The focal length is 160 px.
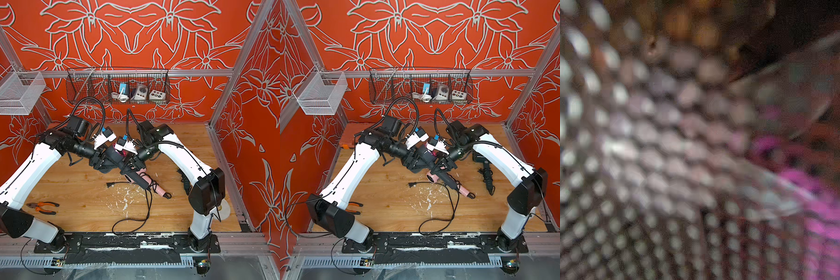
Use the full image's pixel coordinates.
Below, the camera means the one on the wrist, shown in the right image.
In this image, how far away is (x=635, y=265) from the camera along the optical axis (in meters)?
0.06

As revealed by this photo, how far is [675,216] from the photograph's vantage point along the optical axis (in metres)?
0.06

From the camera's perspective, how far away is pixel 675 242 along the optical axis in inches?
2.54

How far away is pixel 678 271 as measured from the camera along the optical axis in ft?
0.20

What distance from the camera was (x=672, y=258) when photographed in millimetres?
69

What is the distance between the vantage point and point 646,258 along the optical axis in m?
0.06

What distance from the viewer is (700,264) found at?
0.07 m
